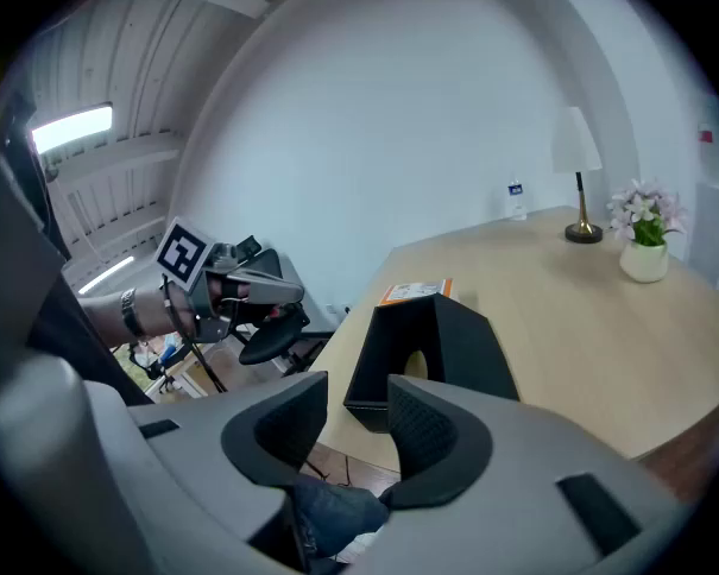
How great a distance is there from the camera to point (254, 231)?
4.428 ft

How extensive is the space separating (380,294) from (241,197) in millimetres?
1422

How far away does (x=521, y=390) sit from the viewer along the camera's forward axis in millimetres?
169

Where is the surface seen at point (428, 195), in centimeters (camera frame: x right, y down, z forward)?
(34.8, -47.0, 82.1)

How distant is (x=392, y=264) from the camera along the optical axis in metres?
0.788

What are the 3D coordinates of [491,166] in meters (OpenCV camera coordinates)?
(0.616, -0.570, 0.632)

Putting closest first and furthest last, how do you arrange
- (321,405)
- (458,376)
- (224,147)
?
(321,405)
(458,376)
(224,147)

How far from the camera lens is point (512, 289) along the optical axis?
33.2cm

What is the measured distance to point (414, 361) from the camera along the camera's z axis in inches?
11.95

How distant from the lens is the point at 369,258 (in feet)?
3.695

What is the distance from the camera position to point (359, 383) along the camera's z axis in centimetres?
21.4

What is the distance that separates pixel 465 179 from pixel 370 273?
770 mm

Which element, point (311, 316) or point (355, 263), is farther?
point (311, 316)

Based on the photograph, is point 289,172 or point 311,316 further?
point 311,316

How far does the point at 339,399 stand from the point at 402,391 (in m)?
0.262

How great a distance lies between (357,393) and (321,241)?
1.113m

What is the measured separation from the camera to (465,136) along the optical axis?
0.611 m

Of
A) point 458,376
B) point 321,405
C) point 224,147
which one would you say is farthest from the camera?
point 224,147

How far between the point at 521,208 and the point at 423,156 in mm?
521

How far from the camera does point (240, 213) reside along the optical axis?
130.7cm

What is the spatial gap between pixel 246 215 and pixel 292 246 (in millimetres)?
519

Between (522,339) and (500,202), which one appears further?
(500,202)

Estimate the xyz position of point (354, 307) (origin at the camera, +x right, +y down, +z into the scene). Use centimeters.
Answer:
(-1.6, 6.5, 58.7)
